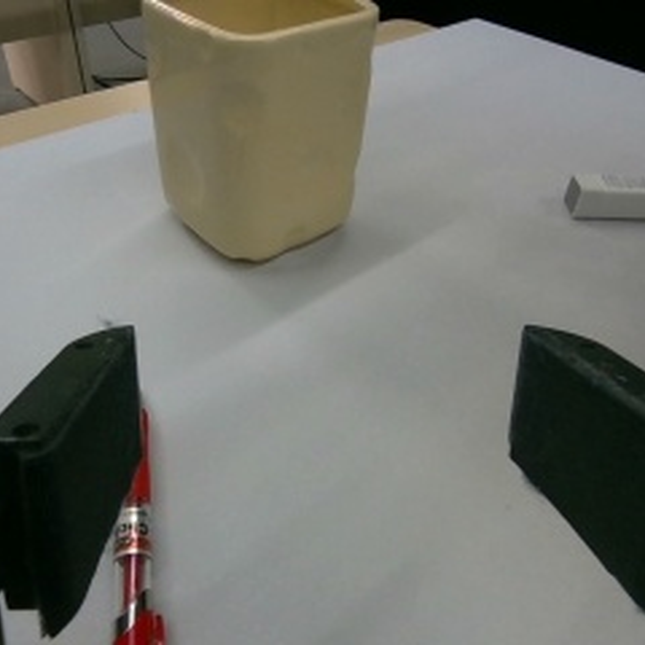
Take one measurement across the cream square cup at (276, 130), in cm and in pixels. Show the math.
True span ≈ 9.6 cm
Endpoints: (157, 130), (361, 130)
Span in the image = 361 - 157 = 204 px
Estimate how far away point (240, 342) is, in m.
0.257
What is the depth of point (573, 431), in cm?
8.4
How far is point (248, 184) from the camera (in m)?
0.253
